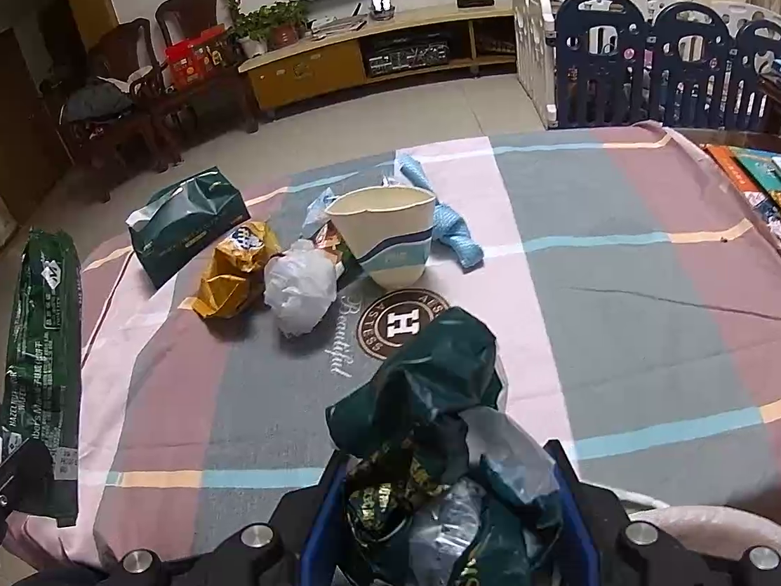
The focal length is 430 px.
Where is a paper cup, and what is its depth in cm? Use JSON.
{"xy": [389, 231], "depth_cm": 35.5}
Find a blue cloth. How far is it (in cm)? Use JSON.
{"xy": [459, 231], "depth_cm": 40.4}
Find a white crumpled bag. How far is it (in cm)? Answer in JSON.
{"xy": [301, 288], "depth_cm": 33.7}
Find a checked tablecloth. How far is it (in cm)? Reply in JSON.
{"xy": [634, 309], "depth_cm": 34.9}
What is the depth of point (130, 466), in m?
0.306
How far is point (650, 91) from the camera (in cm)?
135.1
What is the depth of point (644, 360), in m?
0.317
